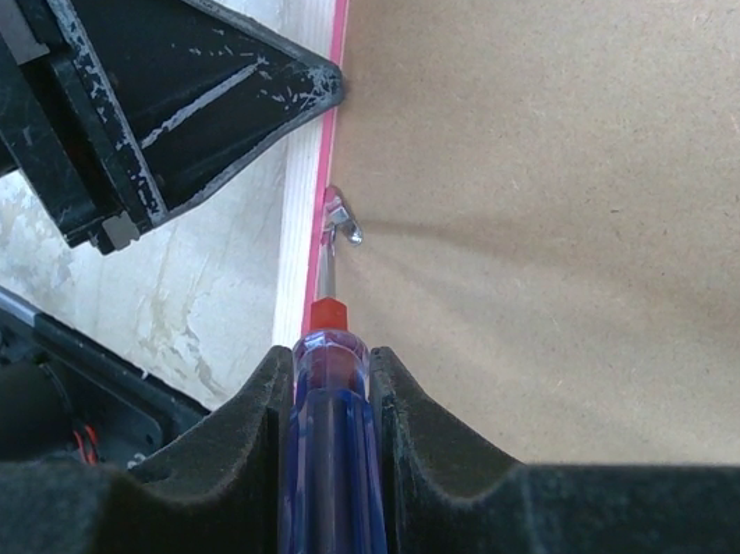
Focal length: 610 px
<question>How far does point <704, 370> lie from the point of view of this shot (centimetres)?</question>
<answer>17.7 centimetres</answer>
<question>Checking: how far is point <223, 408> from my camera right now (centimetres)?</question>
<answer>10.2 centimetres</answer>
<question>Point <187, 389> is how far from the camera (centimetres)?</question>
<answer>32.3 centimetres</answer>
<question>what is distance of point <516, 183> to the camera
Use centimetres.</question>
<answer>19.2 centimetres</answer>
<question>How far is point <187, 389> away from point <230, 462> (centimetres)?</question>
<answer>26.1 centimetres</answer>
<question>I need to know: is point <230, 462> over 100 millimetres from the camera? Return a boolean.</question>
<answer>false</answer>
